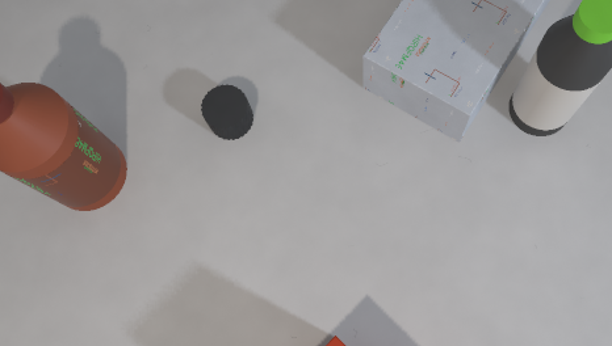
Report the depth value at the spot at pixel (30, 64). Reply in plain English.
I'd estimate 59.1cm.

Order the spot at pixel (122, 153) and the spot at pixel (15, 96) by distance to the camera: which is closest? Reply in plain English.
The spot at pixel (15, 96) sits closer.

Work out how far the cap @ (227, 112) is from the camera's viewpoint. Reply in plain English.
The depth is 52.7cm.

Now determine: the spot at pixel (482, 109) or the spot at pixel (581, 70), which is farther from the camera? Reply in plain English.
I think the spot at pixel (482, 109).

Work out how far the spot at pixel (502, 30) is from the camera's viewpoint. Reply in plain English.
It's 49.1cm away.

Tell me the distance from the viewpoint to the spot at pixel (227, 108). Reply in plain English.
52.8cm from the camera.

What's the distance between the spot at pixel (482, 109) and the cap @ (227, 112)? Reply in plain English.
My estimate is 21.9cm.

